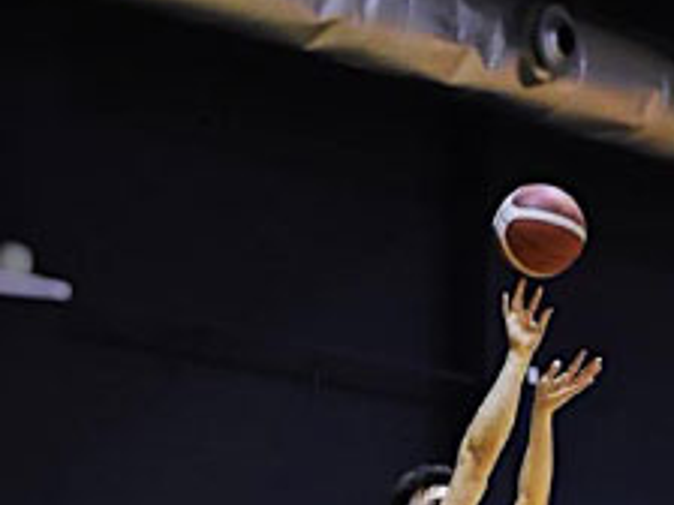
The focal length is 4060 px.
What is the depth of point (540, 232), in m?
6.569
